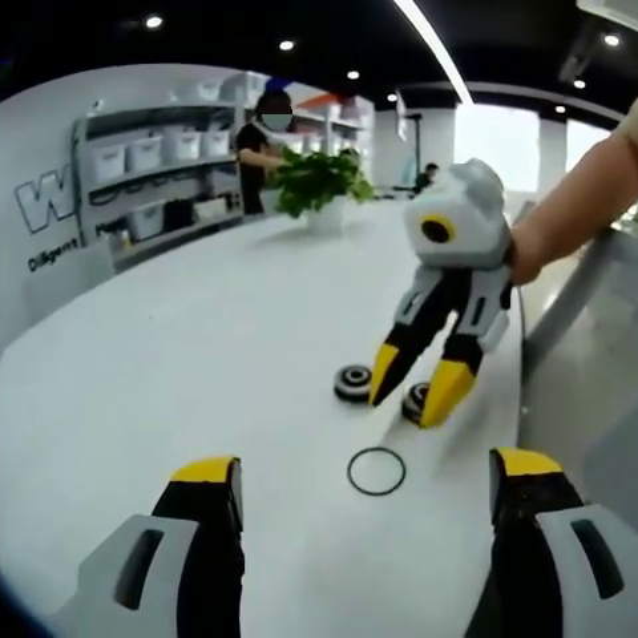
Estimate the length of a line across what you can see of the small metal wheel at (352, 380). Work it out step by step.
Actual size: about 3.7 cm
Edge pixels: (352, 364), (352, 402)
Apparent size = 402 - 364 = 38 px
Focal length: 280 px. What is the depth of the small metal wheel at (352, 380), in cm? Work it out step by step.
Depth = focal length * actual size / apparent size = 280 * 3.7 / 38 = 27.3 cm
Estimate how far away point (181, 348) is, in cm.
34.1
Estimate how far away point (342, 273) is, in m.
0.564
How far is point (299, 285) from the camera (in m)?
0.516
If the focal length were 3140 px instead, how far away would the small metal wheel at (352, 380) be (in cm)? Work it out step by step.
Depth = focal length * actual size / apparent size = 3140 * 3.7 / 38 = 305.7 cm
